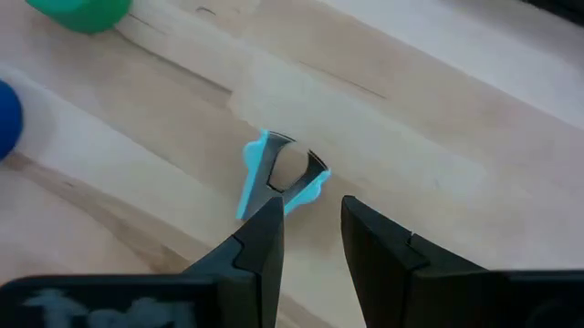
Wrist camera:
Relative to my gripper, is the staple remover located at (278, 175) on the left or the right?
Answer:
left
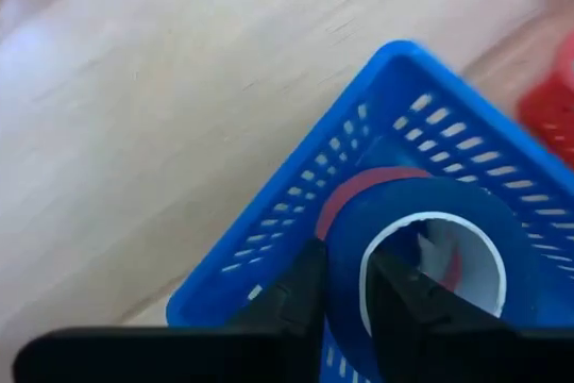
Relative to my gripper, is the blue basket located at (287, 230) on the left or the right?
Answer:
left
